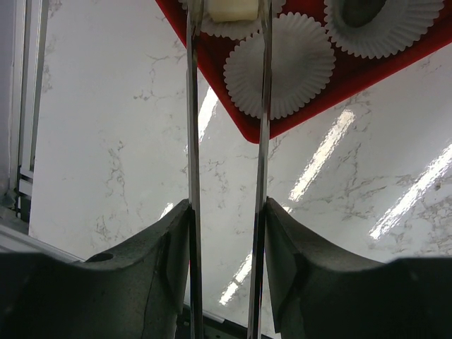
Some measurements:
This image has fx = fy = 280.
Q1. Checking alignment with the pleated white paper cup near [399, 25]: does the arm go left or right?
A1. Pretty sure it's right.

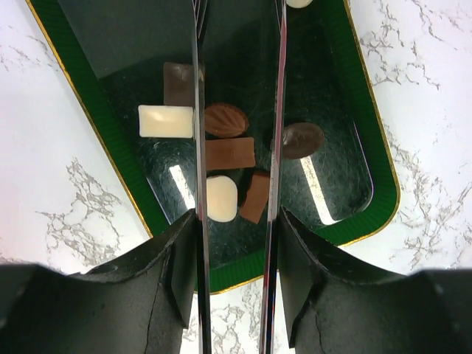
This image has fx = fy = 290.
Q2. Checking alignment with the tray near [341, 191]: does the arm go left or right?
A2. Pretty sure it's right.

